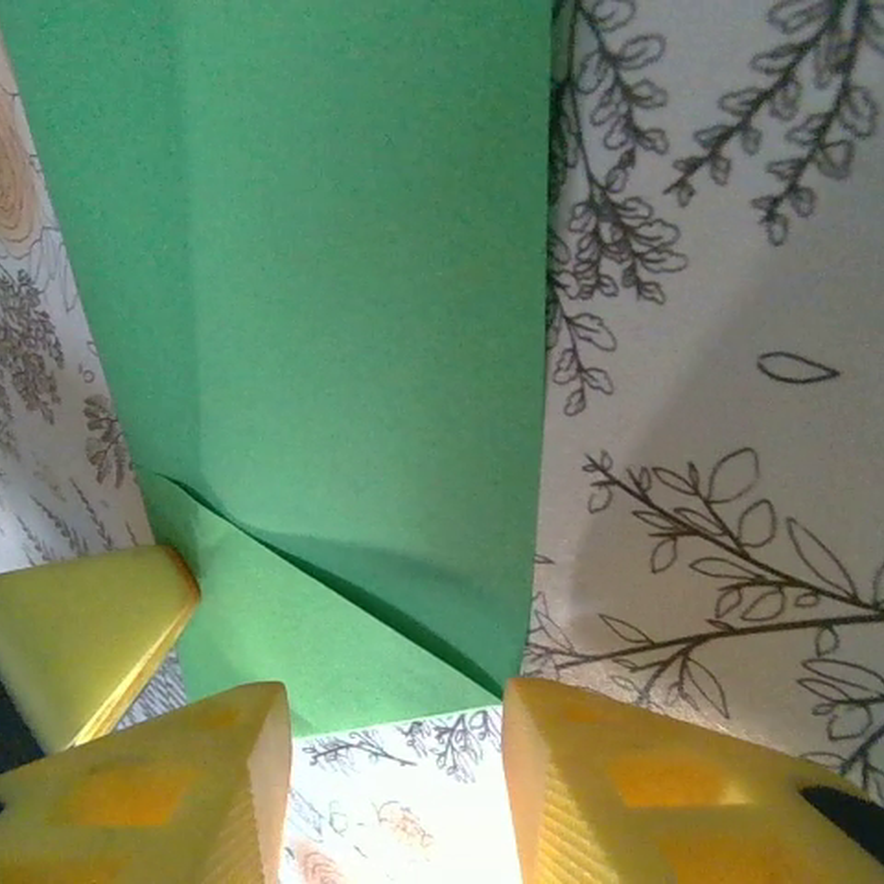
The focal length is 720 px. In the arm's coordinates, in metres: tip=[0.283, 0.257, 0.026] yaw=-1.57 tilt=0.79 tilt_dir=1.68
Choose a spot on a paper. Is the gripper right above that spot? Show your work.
Paper: at (299, 185)
Spot straight below the gripper: (460, 662)
Gap right in the image ≈ -0.026 m
Gap up in the image ≈ 0.061 m
Image right, in the arm's axes = (cos(yaw), sin(yaw)) = (cos(-1.57), sin(-1.57)) = (0.001, -1.000)
Image up, in the arm's axes = (-sin(yaw), cos(yaw)) = (1.000, 0.001)
Move = gap right · image right + gap up · image up = -0.026 · (0.001, -1.000) + 0.061 · (1.000, 0.001) = (0.061, 0.026) m
Target = tip + move = (0.283, 0.257) + (0.061, 0.026) = (0.344, 0.283) m
Distance to move = √(0.061² + 0.026²) = 0.066 m
Lined up (within 0.02 m)? 0.066 ≥ 0.02, so no
